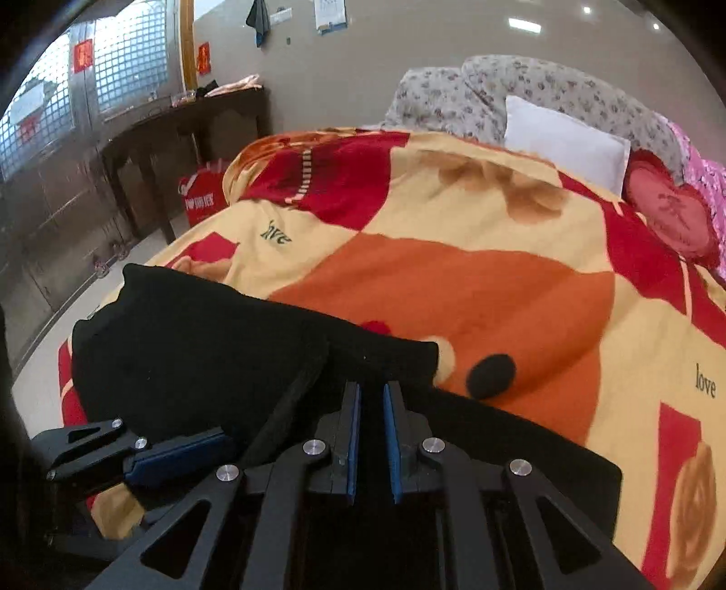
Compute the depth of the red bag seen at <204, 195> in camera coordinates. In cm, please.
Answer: 132.5 centimetres
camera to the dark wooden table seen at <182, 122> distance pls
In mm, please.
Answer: 949 millimetres
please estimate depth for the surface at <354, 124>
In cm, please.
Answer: 120.1 centimetres
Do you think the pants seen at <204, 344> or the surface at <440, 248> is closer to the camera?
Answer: the pants seen at <204, 344>
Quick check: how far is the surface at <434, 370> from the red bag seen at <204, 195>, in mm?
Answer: 1712 millimetres
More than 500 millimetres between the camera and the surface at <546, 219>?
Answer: nope
